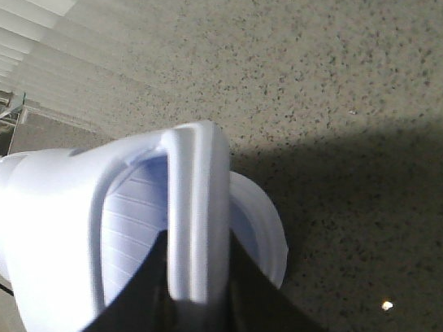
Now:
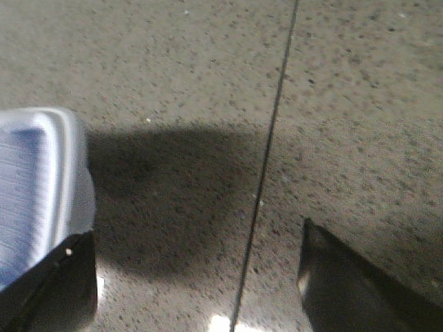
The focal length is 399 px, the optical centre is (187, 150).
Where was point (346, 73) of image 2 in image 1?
out of view
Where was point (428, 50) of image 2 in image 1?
out of view
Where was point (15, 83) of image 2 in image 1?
[159, 120]
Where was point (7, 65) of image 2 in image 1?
[149, 100]
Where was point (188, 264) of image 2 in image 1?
out of view
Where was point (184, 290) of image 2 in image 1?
out of view
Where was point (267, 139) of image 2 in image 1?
out of view
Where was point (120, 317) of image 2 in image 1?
out of view
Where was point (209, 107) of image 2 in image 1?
out of view
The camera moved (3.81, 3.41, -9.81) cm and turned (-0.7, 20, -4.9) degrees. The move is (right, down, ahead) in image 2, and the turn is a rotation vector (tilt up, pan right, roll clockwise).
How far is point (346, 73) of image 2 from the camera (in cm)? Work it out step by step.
Match in image 1: out of view, so can't triangulate
Depth: about 23.8 cm
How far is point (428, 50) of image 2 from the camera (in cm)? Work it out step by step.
Match in image 1: out of view, so can't triangulate
Depth: about 21.6 cm
